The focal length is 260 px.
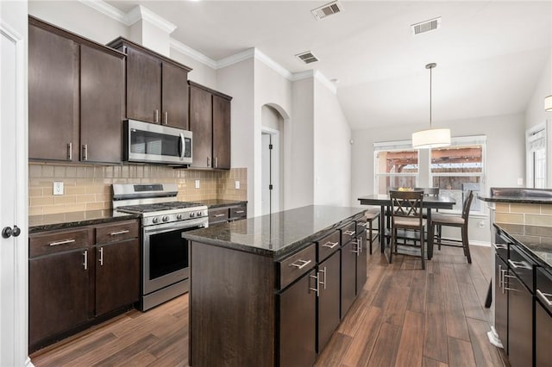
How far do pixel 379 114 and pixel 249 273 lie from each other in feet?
17.5

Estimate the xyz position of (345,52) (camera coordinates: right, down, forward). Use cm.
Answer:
(102, -193, 387)

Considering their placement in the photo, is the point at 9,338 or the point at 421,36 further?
the point at 421,36

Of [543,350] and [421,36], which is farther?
[421,36]

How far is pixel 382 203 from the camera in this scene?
4.34m

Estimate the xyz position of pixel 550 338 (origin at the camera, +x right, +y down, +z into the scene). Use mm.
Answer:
(1157, 652, 1109)

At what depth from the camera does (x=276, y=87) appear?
4371 mm

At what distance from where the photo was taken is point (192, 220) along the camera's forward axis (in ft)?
9.45

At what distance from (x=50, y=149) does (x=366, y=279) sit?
3265mm

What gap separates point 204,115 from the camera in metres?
3.62

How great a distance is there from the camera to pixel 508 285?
1.62 metres

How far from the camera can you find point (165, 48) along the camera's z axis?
3.17 metres

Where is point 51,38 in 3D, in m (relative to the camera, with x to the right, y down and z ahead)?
(-1.80, -1.16, 2.11)

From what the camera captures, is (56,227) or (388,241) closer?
(56,227)

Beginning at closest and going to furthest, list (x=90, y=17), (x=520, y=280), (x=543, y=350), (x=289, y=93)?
(x=543, y=350)
(x=520, y=280)
(x=90, y=17)
(x=289, y=93)

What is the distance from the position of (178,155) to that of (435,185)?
17.1 ft

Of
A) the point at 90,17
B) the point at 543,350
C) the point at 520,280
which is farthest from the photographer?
the point at 90,17

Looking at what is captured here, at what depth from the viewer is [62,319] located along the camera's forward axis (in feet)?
6.44

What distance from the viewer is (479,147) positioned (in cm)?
521

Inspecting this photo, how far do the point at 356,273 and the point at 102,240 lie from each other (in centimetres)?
230

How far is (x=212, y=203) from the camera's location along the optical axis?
3494 millimetres

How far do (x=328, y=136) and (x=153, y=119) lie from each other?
128 inches

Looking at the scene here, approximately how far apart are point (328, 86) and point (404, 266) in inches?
136
